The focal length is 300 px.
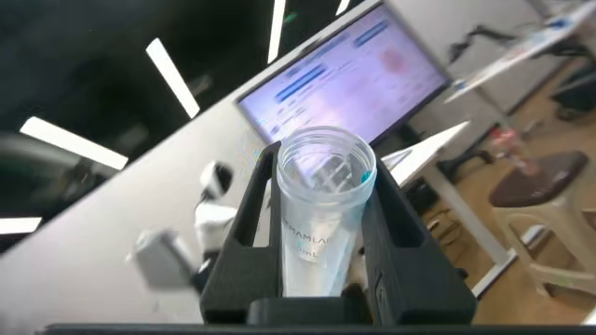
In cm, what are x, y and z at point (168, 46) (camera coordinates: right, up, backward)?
(-175.4, 169.4, -420.1)

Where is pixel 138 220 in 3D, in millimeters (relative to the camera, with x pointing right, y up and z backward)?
(-1533, -532, -2966)

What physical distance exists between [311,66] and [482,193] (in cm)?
185.7

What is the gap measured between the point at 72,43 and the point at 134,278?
8.747 ft

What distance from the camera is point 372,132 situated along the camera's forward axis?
2883 mm

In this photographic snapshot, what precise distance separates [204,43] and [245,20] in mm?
722

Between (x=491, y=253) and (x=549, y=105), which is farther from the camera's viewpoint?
(x=549, y=105)

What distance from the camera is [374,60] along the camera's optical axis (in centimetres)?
296.2

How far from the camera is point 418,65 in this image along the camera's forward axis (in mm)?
3004

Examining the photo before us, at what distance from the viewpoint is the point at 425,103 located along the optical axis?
116.47 inches

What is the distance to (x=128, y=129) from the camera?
4.25m

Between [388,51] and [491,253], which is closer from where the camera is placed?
[491,253]

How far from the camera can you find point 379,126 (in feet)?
9.51

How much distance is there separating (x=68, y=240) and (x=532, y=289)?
11.726ft

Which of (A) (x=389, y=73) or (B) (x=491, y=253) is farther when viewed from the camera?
(A) (x=389, y=73)

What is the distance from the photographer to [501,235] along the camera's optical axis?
1766 mm

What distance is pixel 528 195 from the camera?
3.461 ft
